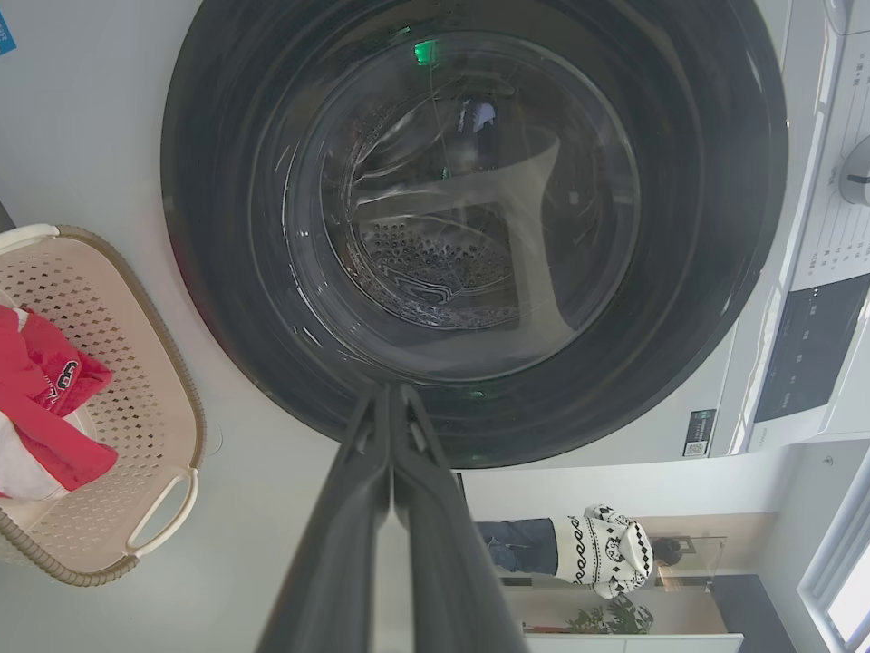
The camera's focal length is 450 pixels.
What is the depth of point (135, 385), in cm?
46.3
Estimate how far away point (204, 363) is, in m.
0.463
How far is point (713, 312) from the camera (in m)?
0.325
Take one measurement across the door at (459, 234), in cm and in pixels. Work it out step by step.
True span ≈ 43.5 cm
Edge pixels: (169, 234), (773, 234)
Apparent span = 773 − 169 = 604 px
